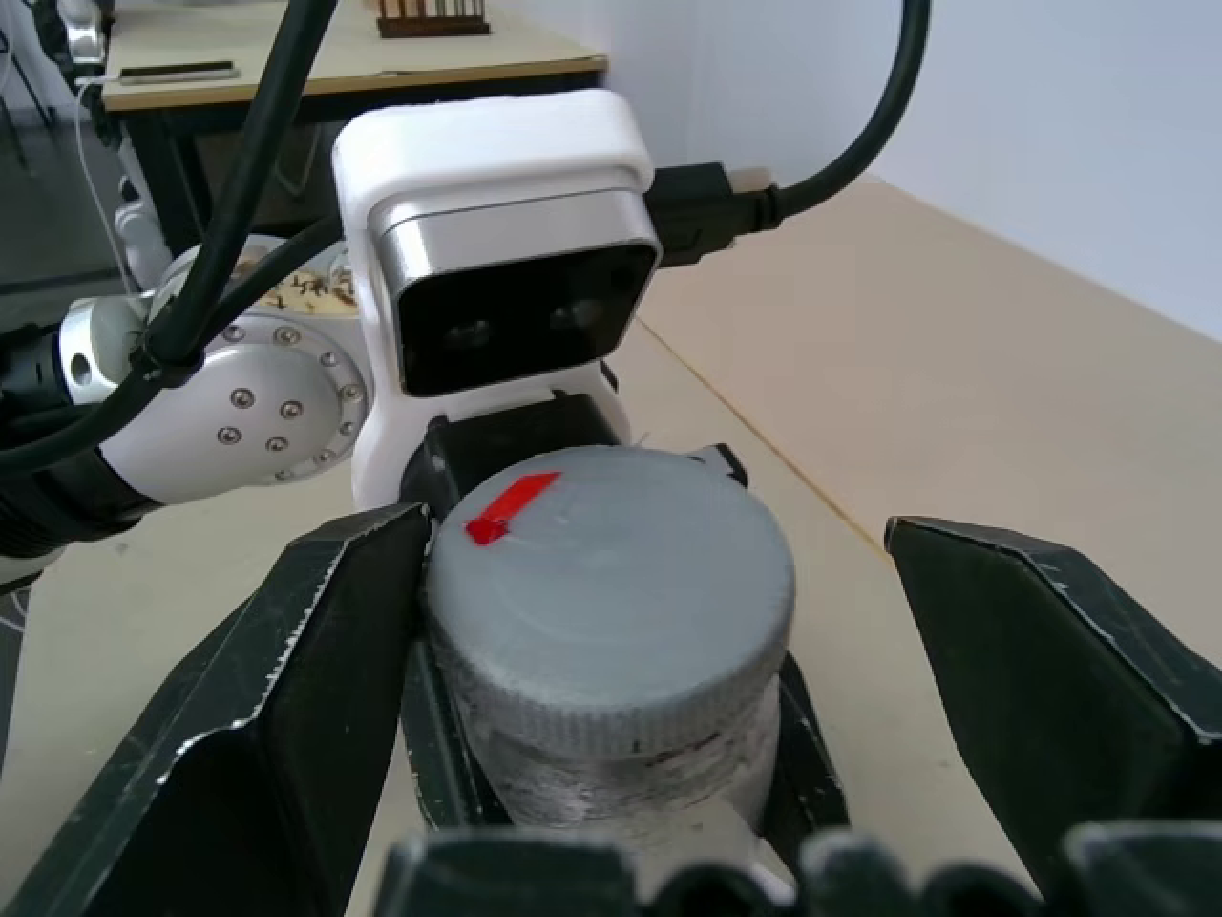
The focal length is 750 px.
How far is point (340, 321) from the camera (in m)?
0.20
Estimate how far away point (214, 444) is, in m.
0.20
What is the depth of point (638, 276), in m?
0.12
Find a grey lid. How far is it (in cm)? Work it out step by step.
Location: (608, 631)
Opposite edges: (430, 602), (793, 602)
Span in the image = 793 - 430 = 363 px
Real span: about 4.4 cm
Distance from the camera = focal length * real span / span in the image = 750 * 4.4 / 363 = 9.1 cm
